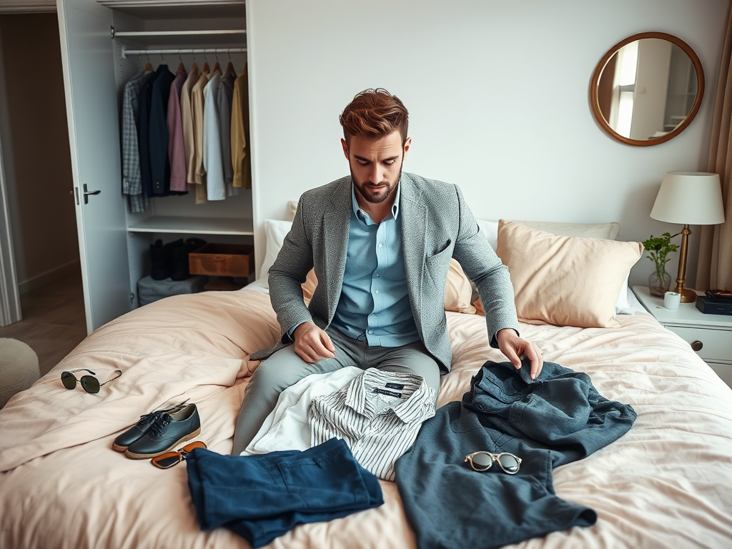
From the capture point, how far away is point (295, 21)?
10.0 ft

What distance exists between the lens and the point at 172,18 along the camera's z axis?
12.5 feet

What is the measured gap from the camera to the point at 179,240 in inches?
154

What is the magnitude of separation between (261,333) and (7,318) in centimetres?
247

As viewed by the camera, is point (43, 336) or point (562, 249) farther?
point (43, 336)

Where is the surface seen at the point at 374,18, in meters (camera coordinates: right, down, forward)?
(0.04, -1.25, 2.97)

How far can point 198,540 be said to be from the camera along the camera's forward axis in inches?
44.2

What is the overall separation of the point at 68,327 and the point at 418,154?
243 cm

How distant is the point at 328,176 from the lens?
3.18 metres

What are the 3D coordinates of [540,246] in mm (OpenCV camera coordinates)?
(711, -112, 2482)

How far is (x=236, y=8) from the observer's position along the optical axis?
11.3 feet

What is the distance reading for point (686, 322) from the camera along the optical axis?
2506 millimetres

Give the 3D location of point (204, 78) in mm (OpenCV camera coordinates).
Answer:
(-932, -1134, 3510)

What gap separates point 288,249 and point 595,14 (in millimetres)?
1894

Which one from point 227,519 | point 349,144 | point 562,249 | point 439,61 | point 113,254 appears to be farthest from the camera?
point 113,254

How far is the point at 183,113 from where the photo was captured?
11.6 feet

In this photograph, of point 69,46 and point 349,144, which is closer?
point 349,144

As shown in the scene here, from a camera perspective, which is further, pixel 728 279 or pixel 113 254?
pixel 113 254

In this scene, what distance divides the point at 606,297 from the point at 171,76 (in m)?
2.78

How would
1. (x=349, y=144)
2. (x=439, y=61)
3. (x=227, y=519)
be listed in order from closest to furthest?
(x=227, y=519) < (x=349, y=144) < (x=439, y=61)

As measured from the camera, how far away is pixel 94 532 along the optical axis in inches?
46.4

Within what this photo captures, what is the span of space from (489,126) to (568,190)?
0.50m

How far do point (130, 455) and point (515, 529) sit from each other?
85 centimetres
